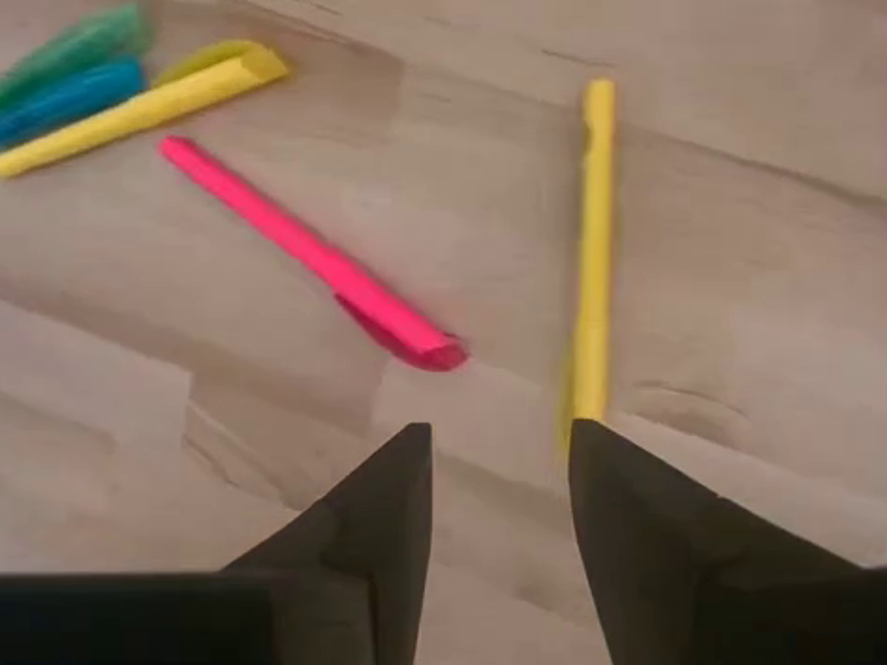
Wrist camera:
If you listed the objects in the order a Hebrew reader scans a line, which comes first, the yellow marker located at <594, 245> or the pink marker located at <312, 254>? The yellow marker.
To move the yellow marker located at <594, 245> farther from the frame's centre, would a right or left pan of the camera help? Left.
